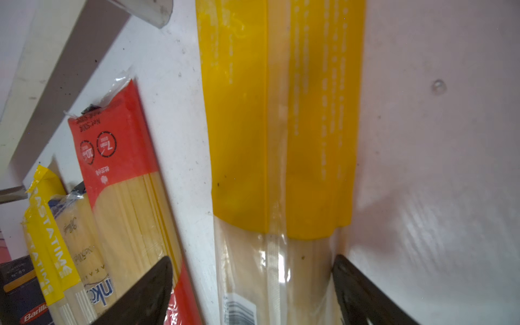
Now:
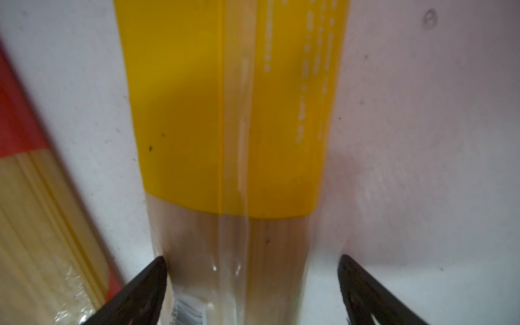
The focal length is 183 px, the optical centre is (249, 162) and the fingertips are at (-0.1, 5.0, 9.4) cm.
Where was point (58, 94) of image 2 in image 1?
[167, 138]
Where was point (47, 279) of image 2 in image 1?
[149, 256]
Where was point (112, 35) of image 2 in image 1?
[200, 105]
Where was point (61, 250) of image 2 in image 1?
[158, 238]
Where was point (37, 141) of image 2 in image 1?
[153, 166]
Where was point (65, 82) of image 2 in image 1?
[171, 132]
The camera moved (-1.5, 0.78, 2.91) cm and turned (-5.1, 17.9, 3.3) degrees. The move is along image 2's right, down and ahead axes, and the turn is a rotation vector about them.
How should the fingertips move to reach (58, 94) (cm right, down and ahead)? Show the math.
Match in image 1: (167, 138)
Lens distortion: small
Corrected for the turn = (167, 138) rotated by (5.1, -17.9, -3.3) degrees = (79, 121)
Parallax in y = 121 - 94 = 27 px
Pixels from centre = 121 - 162 = -41 px
Depth = (focal length × move down - pixels from centre × move ahead) / parallax = (183 × 0.78 - (-41) × 2.91) / 27 = (142.74 - (-119.31)) / 27 = 262.05 / 27 = 9.7 cm
Right of the camera ≈ -10.2 cm
Down from the camera ≈ -3.4 cm
From the fingertips = (right, down, depth) - fingertips = (-10.2, -3.4, 9.7) - (-0.1, 5.0, 9.4) = (-10.1, -8.4, 0.3) cm
Would closing now pinch that exact spot? no
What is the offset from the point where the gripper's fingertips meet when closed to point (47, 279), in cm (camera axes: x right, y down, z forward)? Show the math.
Match in image 1: (149, 256)
Lens distortion: small
Corrected for the turn = (149, 256) rotated by (5.1, -17.9, -3.3) degrees = (71, 266)
Parallax in x = 71 - 47 = 24 px
Pixels from centre = 71 - 249 = -178 px
Depth = (focal length × move right - pixels from centre × move ahead) / parallax = (183 × (-1.5) - (-178) × 2.91) / 24 = (-274.5 - (-517.98)) / 24 = 243.48 / 24 = 10.1 cm
Right of the camera ≈ -11.2 cm
Down from the camera ≈ 6.1 cm
From the fingertips = (right, down, depth) - fingertips = (-11.2, 6.1, 10.1) - (-0.1, 5.0, 9.4) = (-11.1, 1.1, 0.7) cm
Would closing now pinch that exact spot? no
